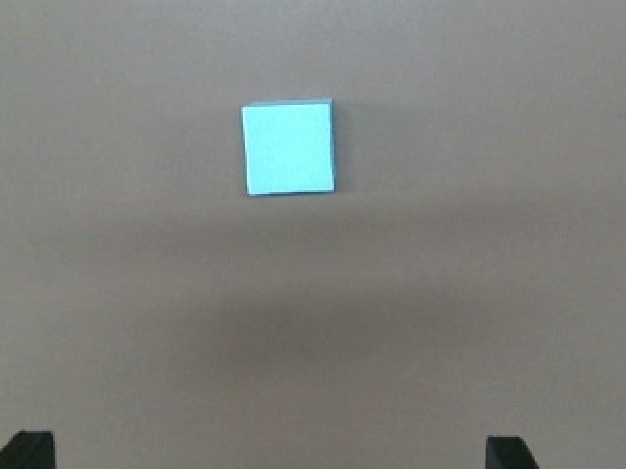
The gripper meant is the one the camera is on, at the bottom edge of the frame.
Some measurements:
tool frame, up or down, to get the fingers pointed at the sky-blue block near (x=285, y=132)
It's up.
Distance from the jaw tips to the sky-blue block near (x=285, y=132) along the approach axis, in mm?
Around 334mm forward.
